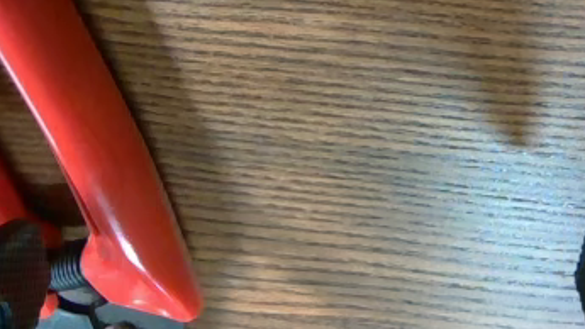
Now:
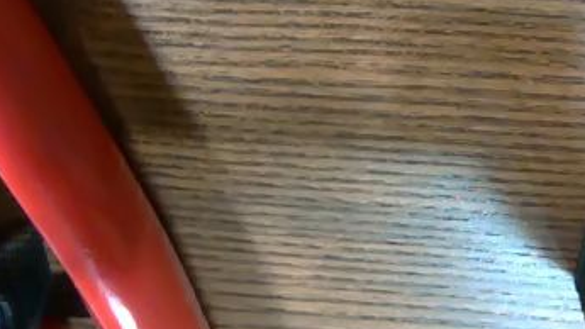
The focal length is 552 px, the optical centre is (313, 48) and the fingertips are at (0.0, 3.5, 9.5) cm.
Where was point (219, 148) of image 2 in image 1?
[190, 89]
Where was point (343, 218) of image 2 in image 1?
[293, 154]
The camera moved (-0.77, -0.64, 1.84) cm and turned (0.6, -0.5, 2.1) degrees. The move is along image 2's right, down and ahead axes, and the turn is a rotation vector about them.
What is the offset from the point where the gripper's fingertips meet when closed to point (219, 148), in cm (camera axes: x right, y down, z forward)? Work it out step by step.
Same point in image 1: (190, 89)
Lens distortion: small
Without the rotation = (190, 89) rotated by (-0.6, 0.5, -2.1) degrees = (197, 99)
Parallax in y = 99 - 148 = -49 px
Pixels from centre = 99 - 48 = 51 px
Depth = (focal length * move down - pixels from centre * move ahead) / parallax = (552 * (-0.64) - 51 * 1.84) / (-49) = (-353.28 - 93.84) / (-49) = -447.12 / (-49) = 9.1 cm
Right of the camera = (x - centre x) * depth / focal length = (219 - 313) * 9.1 / 552 = -1.5 cm
Down from the camera = (y - centre y) * depth / focal length = (148 - 48) * 9.1 / 552 = 1.6 cm
From the fingertips = (right, down, depth) - fingertips = (-1.5, 1.6, 9.1) - (0.0, 3.5, 9.5) = (-1.5, -1.9, -0.4) cm
Would closing now pinch that exact spot? no
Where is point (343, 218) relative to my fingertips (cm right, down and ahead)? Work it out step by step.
Same point in image 1: (293, 154)
Lens distortion: small
Without the rotation = (293, 154) rotated by (-0.6, 0.5, -2.1) degrees = (302, 161)
Parallax in y = 161 - 218 = -57 px
Pixels from centre = 161 - 48 = 113 px
Depth = (focal length * move down - pixels from centre * move ahead) / parallax = (552 * (-0.64) - 113 * 1.84) / (-57) = (-353.28 - 207.92) / (-57) = -561.2 / (-57) = 9.8 cm
Right of the camera = (x - centre x) * depth / focal length = (343 - 313) * 9.8 / 552 = 0.5 cm
Down from the camera = (y - centre y) * depth / focal length = (218 - 48) * 9.8 / 552 = 3.0 cm
From the fingertips = (right, down, depth) - fingertips = (0.5, 3.0, 9.8) - (0.0, 3.5, 9.5) = (0.5, -0.5, 0.3) cm
Would closing now pinch that exact spot? maybe
